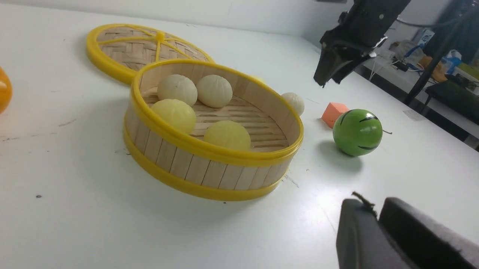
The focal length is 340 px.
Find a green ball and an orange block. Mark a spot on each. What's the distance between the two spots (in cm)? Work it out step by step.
Green ball: at (358, 127), depth ≈ 52.0 cm
Orange block: at (336, 108), depth ≈ 61.4 cm
Offset in the image plane ≈ 3.8 cm
Depth offset = 61.4 - 52.0 = 9.4 cm
Distance = √(offset in the image plane² + depth offset²) = √(3.8² + 9.4²) = 10.1 cm
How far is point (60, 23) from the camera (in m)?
0.587
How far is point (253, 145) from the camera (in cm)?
43.8
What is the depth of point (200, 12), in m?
0.833
